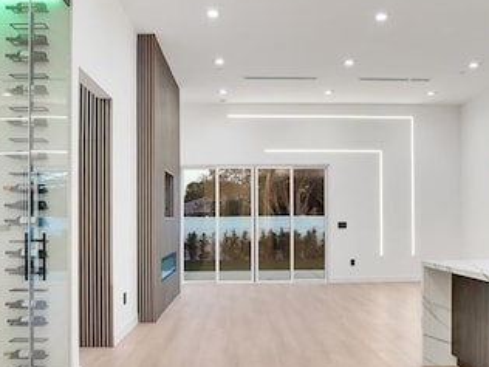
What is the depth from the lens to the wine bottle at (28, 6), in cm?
321.0
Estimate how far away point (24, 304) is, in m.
3.268
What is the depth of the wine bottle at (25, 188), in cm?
316.2
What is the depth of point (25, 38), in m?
3.218
